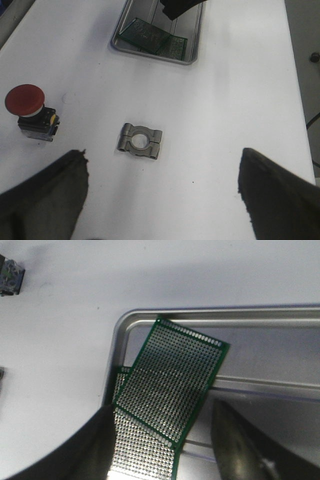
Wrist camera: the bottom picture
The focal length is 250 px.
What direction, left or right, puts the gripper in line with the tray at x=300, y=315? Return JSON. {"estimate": "right"}
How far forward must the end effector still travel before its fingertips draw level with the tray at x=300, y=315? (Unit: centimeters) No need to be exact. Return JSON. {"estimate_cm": 6}
